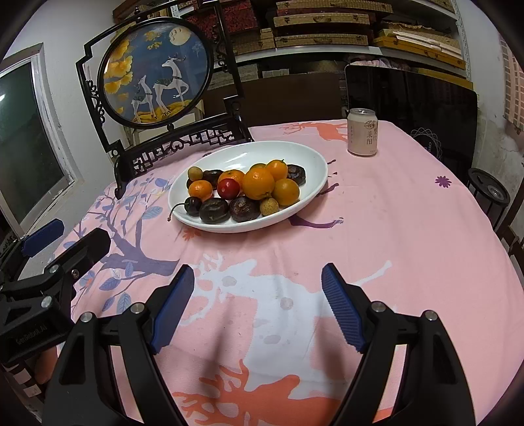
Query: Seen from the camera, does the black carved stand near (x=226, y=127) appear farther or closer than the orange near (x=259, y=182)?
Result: farther
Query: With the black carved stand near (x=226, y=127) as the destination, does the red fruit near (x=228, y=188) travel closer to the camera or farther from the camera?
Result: farther
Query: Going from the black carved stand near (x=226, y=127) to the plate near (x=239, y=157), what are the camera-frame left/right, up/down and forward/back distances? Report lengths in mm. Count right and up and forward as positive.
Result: 45, -110, -91
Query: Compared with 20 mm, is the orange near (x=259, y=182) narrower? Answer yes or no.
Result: No.
